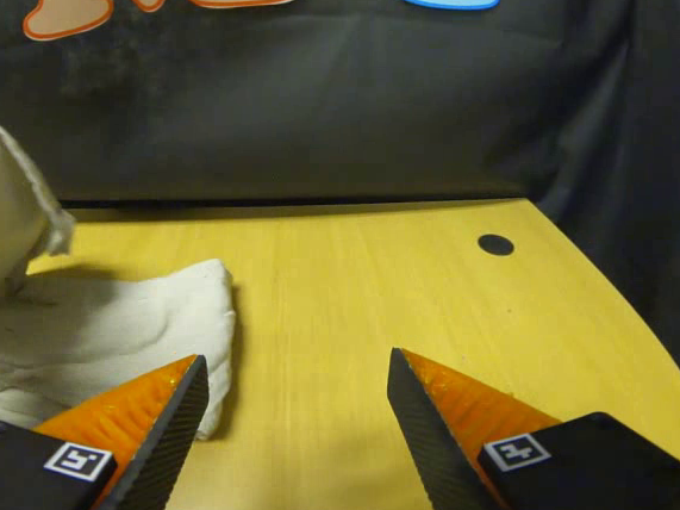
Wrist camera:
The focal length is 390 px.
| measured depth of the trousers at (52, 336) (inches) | 12 |
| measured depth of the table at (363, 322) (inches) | 17 |
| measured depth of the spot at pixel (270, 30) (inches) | 16 |
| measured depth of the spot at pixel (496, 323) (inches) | 17 |
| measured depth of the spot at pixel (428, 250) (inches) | 22 |
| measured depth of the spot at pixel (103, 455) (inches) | 3 |
